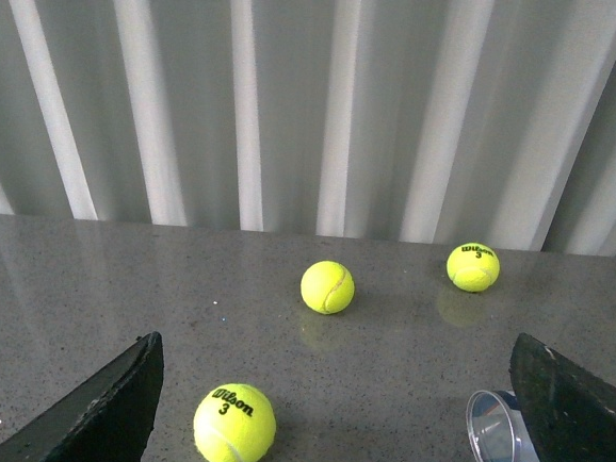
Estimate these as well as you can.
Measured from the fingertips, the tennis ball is 25.7 centimetres away.
